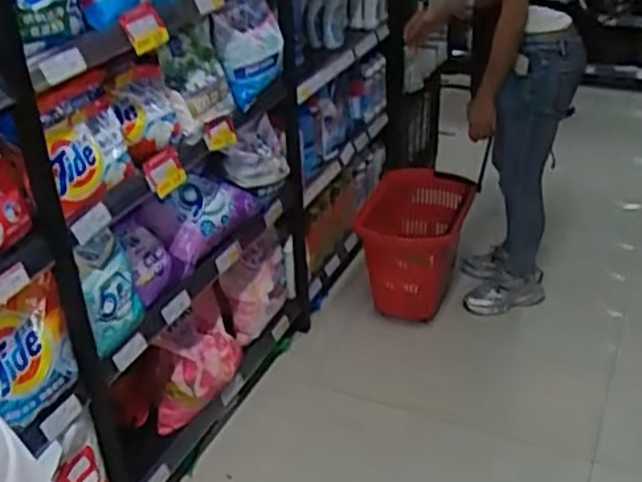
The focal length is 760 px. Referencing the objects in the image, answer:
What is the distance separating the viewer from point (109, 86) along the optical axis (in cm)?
157.6

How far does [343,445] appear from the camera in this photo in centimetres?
215.6

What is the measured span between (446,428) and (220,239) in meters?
0.857

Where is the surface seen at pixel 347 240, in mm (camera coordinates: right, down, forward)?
(82, -2, 2370)

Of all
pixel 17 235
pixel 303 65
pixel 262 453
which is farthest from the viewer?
pixel 303 65

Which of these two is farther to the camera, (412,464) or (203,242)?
(412,464)

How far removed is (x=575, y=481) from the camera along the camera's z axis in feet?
6.730

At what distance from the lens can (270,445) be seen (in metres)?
2.116

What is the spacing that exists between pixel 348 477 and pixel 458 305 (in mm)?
640

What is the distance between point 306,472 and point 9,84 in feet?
4.339

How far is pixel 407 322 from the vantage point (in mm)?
2393

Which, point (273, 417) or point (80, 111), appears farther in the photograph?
point (273, 417)

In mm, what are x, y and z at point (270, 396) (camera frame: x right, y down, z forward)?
(-145, 450, 2211)

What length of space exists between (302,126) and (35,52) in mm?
1026

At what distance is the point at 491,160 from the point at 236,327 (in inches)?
34.08

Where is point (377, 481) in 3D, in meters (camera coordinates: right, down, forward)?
(0.155, 0.654, 2.077)

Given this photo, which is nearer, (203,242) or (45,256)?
(45,256)

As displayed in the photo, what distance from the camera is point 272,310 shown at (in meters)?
2.088

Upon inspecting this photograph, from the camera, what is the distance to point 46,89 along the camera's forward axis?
1259 mm

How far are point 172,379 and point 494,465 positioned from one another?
3.032ft

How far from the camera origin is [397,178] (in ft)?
8.340

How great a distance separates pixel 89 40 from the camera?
1.326m

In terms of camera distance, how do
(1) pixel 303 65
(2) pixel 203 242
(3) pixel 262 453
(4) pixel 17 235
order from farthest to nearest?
(1) pixel 303 65 → (3) pixel 262 453 → (2) pixel 203 242 → (4) pixel 17 235
